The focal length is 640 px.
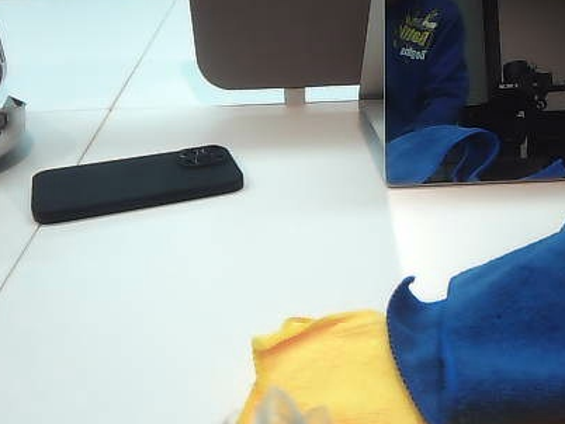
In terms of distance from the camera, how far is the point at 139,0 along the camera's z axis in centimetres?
125.5

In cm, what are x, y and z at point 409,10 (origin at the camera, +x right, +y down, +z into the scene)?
(9.8, -15.5, 48.8)

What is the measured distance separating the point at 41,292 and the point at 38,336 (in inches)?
1.78

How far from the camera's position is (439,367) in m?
0.280

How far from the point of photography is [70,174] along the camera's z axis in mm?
538

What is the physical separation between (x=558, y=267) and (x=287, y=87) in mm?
447

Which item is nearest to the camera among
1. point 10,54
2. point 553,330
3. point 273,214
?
point 553,330

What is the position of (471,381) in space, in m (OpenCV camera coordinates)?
(0.072, 0.065, 0.241)

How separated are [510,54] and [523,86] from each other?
0.028 m

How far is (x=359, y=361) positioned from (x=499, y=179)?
0.275 meters

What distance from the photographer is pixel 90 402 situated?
1.064 feet

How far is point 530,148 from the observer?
51.0cm

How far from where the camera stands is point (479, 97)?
50.5cm

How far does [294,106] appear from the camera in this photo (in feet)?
2.283

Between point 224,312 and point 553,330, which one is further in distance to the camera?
point 224,312

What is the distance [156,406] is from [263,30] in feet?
1.435

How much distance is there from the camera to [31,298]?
0.405 meters

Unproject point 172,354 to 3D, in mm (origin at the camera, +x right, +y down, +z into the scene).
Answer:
(-60, 78, 352)

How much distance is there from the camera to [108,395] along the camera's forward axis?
32.8cm

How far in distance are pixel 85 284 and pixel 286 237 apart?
0.137 meters

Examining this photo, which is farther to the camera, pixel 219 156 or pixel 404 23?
pixel 219 156

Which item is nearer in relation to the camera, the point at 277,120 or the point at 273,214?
the point at 273,214

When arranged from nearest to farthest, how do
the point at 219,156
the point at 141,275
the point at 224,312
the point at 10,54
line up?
the point at 224,312, the point at 141,275, the point at 219,156, the point at 10,54
